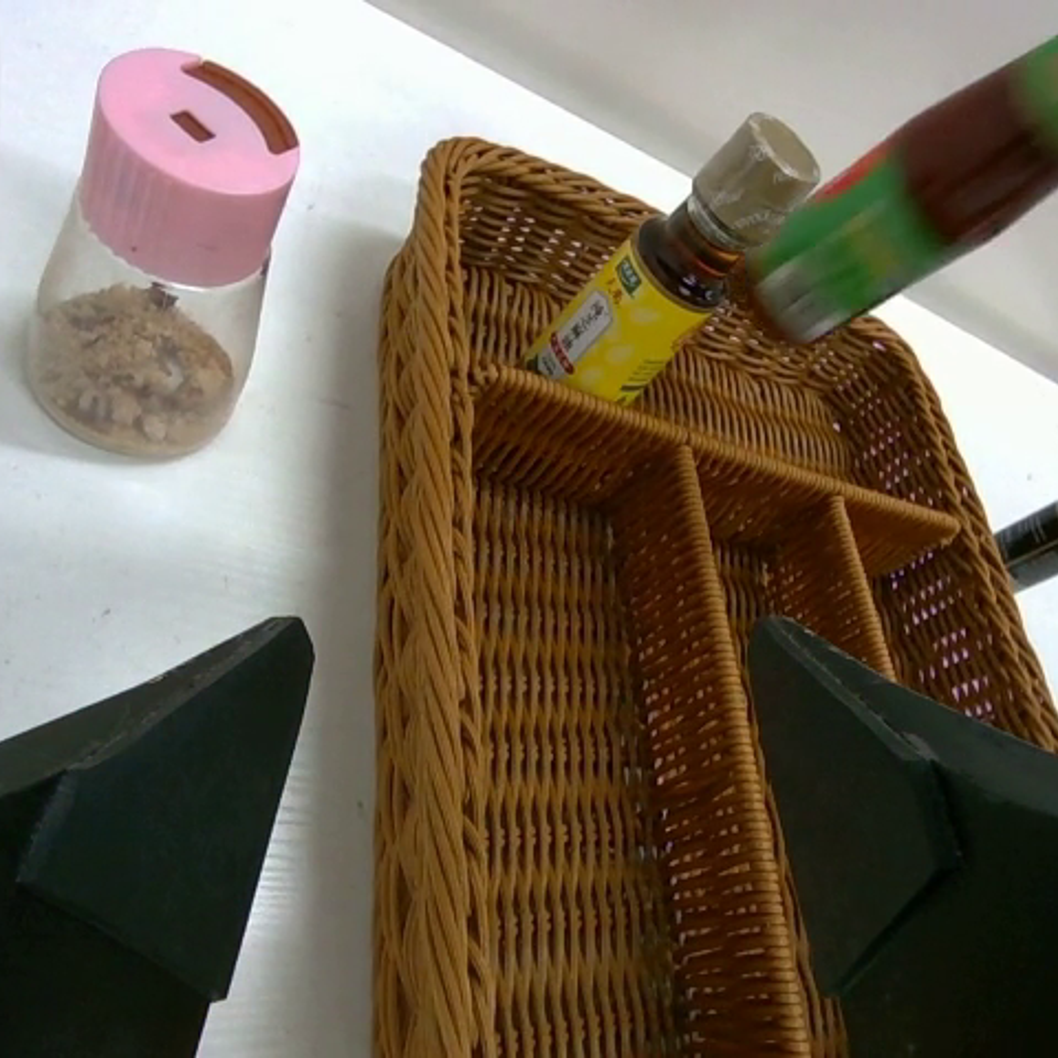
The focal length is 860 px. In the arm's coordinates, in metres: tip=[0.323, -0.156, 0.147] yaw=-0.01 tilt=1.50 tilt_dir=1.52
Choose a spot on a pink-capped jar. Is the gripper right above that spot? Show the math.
Pink-capped jar: at (150, 298)
Where the gripper would land: (284, 828)
Offset right in the picture ≈ -0.077 m
Offset up in the picture ≈ 0.105 m
Picture right, in the arm's axes = (cos(yaw), sin(yaw)) = (cos(-0.01), sin(-0.01)) = (1.000, -0.010)
Picture up, in the arm's axes = (-sin(yaw), cos(yaw)) = (0.010, 1.000)
Move = offset right · picture right + offset up · picture up = -0.077 · (1.000, -0.010) + 0.105 · (0.010, 1.000) = (-0.076, 0.106) m
Target = tip + move = (0.323, -0.156) + (-0.076, 0.106) = (0.247, -0.050) m
Distance to move = √((-0.076)² + 0.106²) = 0.130 m
Lined up (within 0.02 m)? 0.130 ≥ 0.02, so no
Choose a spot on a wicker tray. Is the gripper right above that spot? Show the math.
Wicker tray: at (585, 891)
Where the gripper would land: (284, 828)
Offset right in the picture ≈ 0.095 m
Offset up in the picture ≈ -0.007 m
Picture right, in the arm's axes = (cos(yaw), sin(yaw)) = (cos(-0.01), sin(-0.01)) = (1.000, -0.010)
Picture up, in the arm's axes = (-sin(yaw), cos(yaw)) = (0.010, 1.000)
Move = offset right · picture right + offset up · picture up = 0.095 · (1.000, -0.010) + (-0.007) · (0.010, 1.000) = (0.095, -0.008) m
Target = tip + move = (0.323, -0.156) + (0.095, -0.008) = (0.418, -0.164) m
Distance to move = √(0.095² + (-0.008)²) = 0.095 m
Lined up (within 0.02 m)? 0.095 ≥ 0.02, so no
